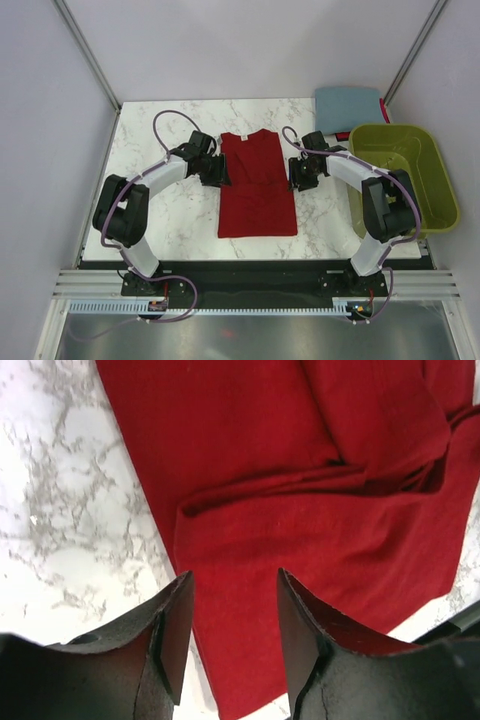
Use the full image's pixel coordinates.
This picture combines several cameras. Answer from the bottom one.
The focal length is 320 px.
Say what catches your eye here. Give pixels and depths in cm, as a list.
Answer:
- marble (54, 505): 14.9 cm

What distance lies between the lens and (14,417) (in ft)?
0.424

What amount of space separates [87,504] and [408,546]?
240mm

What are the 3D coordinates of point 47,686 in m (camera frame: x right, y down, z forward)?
(-0.025, 0.019, 0.041)

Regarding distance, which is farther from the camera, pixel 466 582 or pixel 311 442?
pixel 466 582

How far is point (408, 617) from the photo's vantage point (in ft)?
1.055

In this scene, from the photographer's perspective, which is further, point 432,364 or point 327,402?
point 432,364

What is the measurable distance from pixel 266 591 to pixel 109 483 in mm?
128

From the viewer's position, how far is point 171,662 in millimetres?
97

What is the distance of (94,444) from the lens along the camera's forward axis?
14.6 cm

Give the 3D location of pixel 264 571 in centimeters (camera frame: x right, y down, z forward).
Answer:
(1.6, 2.1, 21.6)

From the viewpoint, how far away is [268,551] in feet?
0.680

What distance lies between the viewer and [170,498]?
0.170 metres

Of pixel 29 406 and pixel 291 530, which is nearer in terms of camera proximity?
pixel 29 406

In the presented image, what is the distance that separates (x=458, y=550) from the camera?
300 millimetres

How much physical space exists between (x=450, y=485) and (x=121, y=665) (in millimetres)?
279

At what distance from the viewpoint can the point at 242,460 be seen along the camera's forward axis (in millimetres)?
175

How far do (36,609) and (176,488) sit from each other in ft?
0.322
